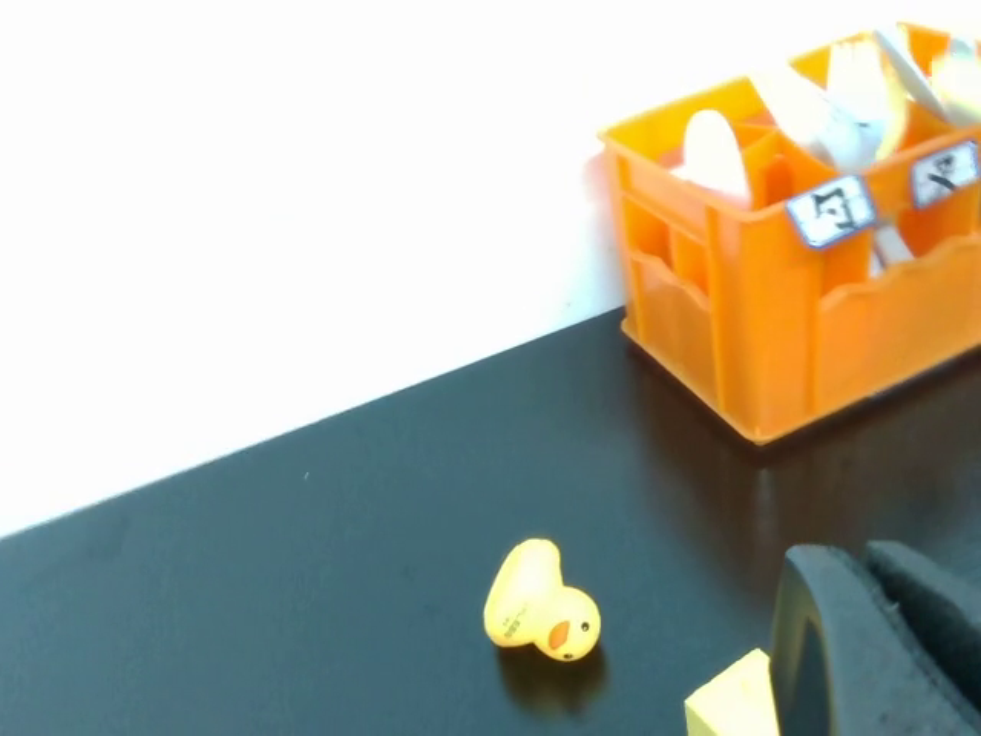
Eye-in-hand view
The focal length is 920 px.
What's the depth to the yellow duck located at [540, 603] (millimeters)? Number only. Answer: 381
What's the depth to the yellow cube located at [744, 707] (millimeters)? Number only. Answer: 322
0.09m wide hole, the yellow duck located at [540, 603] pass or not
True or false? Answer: true
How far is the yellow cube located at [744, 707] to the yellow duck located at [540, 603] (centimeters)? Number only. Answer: 9.2
